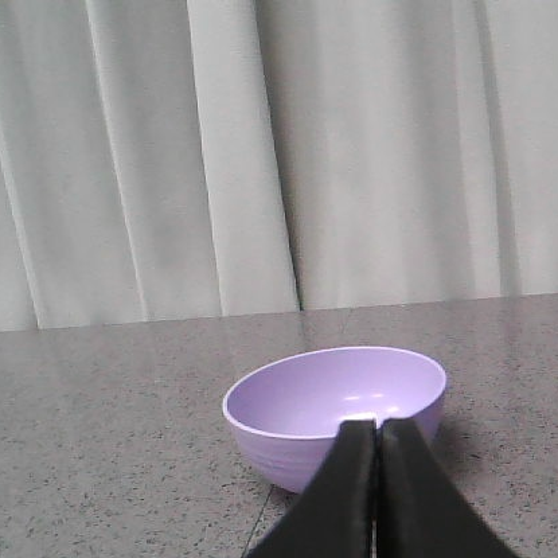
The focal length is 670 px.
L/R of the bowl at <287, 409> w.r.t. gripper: left
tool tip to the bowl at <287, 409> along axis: 0.28 m
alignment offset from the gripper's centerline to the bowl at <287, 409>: left 0.06 m, down 0.15 m
